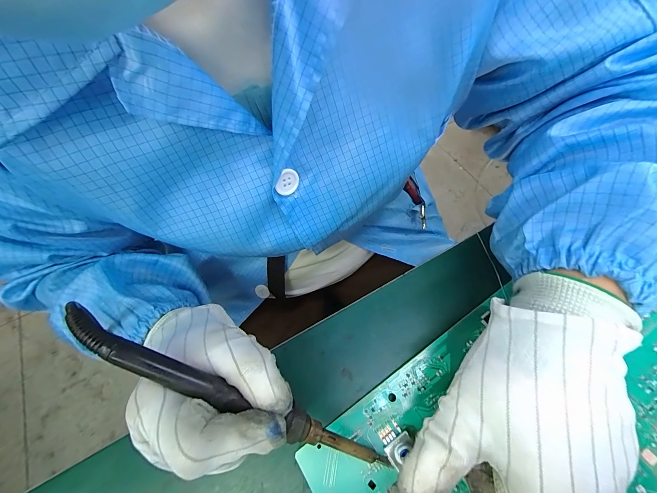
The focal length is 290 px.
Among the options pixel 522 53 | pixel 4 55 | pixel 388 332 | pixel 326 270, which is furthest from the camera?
pixel 326 270

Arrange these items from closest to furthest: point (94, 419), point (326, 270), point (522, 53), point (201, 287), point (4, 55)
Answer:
point (4, 55) < point (522, 53) < point (201, 287) < point (326, 270) < point (94, 419)

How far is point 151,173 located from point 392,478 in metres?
0.256

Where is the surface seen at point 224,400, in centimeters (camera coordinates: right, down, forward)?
(-5.7, 8.4, 15.6)

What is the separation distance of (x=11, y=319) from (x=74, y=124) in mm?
1445

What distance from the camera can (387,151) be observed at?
0.683 ft

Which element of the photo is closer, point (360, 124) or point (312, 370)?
point (360, 124)

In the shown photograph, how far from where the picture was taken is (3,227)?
20.9cm

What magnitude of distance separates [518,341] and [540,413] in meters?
0.031

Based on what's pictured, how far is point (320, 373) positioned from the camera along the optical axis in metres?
0.227

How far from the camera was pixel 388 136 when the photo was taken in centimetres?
20.2

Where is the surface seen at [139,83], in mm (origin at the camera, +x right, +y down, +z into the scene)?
(-95, -82, 143)

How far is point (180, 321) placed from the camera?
201mm

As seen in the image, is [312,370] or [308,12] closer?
[308,12]

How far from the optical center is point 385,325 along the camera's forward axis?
246 mm

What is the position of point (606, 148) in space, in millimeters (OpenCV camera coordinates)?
(168, -59, 173)

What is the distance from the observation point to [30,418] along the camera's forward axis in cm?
93.6

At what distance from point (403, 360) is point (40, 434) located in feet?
4.283

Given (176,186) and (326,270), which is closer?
(176,186)

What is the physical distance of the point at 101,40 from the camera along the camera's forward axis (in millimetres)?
129

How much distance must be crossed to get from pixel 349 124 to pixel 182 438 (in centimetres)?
20.3

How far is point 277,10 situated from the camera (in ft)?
0.458

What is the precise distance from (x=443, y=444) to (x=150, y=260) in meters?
0.265
